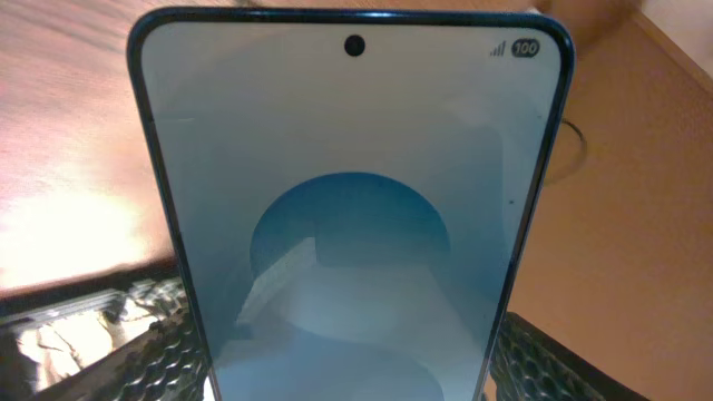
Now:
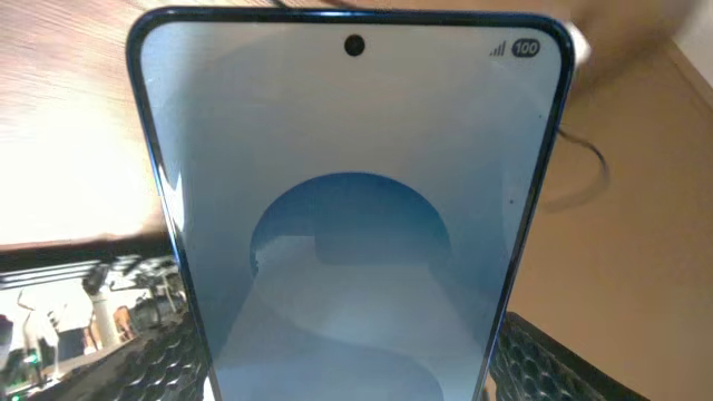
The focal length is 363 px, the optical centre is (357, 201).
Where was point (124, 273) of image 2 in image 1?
[141, 300]
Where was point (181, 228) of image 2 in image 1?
moved
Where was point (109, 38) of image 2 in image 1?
[109, 85]
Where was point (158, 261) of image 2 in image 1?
[172, 284]
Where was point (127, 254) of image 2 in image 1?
[142, 281]
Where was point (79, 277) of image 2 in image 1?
[101, 310]
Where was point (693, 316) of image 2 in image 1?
[693, 272]
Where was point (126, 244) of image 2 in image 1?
[140, 272]
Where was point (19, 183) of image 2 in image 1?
[38, 226]
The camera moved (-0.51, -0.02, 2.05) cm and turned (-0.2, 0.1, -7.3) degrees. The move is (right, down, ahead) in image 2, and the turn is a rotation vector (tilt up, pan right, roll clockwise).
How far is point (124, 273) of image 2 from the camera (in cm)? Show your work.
Same point in image 1: (141, 300)
Lens distortion: small
With the camera's turn undone = (141, 300) rotated by (0.2, -0.1, 7.3) degrees = (130, 270)
Parallax in x = 130 - 124 = 6 px, too small to triangulate
Estimated depth: about 46.4 cm
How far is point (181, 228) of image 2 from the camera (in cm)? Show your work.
Same point in image 1: it moved, so can't triangulate
Estimated depth: about 7.7 cm
